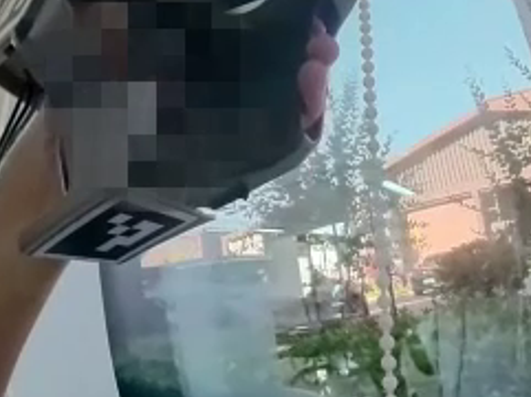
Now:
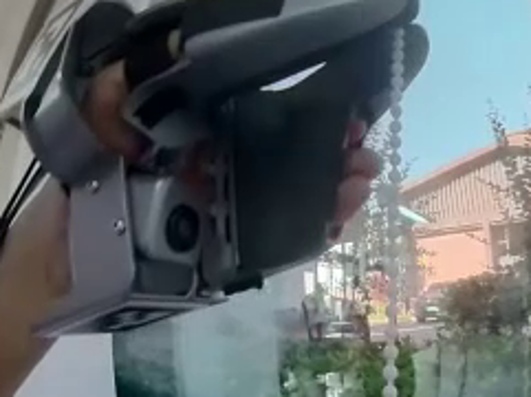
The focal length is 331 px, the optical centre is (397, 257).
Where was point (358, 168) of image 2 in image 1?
moved
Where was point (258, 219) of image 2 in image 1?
moved
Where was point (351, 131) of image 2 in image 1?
moved
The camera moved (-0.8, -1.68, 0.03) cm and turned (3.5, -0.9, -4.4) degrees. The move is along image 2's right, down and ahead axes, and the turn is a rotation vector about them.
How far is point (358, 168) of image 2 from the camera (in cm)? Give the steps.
In image 1: it moved, so can't triangulate
Depth ≈ 13.7 cm
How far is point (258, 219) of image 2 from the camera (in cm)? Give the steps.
In image 1: it moved, so can't triangulate
Depth ≈ 13.6 cm
